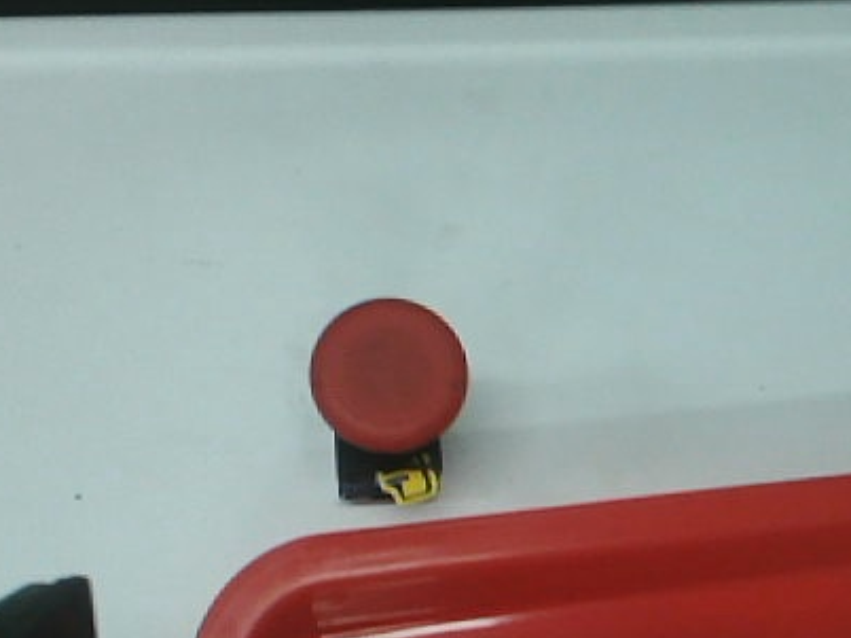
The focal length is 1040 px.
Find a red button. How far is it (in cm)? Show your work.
Position in the image: (390, 374)
Edges: (314, 401), (464, 401)
Size in pixels = 464 - 314 = 150 px
Physical size ~ 3.6 cm
Depth = focal length * physical size / size in pixels = 1040 * 3.6 / 150 = 25.0 cm
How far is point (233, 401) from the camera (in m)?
0.323
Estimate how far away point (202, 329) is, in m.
0.329
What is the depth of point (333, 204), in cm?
34.7
